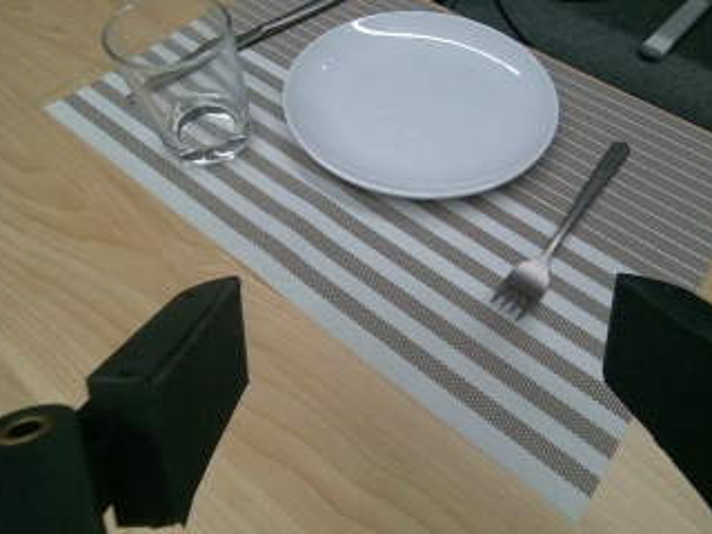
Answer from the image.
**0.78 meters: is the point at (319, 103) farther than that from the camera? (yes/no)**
No

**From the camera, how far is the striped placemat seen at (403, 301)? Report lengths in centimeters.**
Depth: 28.6 centimeters.

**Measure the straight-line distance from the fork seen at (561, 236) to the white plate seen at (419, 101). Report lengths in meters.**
I get 0.151 meters.

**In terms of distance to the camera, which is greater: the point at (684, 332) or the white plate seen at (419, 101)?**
I think the white plate seen at (419, 101).

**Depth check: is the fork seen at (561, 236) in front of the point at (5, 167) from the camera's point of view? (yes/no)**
Yes

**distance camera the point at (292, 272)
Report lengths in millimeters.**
Depth: 298 millimeters.

